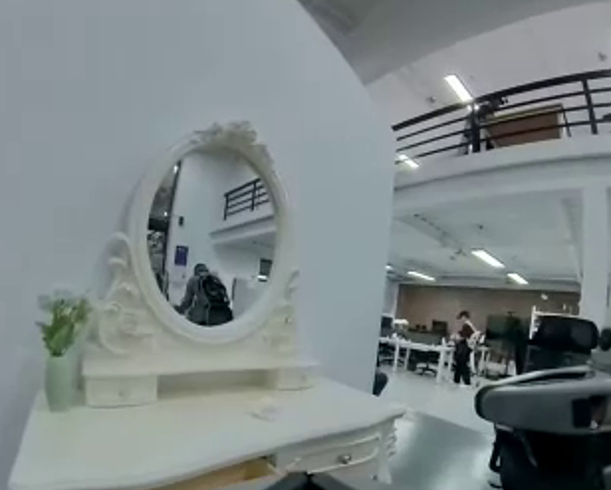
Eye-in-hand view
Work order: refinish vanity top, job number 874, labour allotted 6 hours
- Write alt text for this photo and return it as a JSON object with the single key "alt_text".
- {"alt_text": "A white vanity with an ornate mirror stands against a pale wall, with an open workspace and an upper level in the background."}
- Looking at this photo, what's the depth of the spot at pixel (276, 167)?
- 3.8ft.
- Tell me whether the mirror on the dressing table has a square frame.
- No, it doesn't.
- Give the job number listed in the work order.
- The job number is 874.
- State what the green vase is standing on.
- The green vase is standing on the white dressing table.
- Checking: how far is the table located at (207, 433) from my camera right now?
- 1.8ft.
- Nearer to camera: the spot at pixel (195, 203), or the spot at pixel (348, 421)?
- The spot at pixel (348, 421).
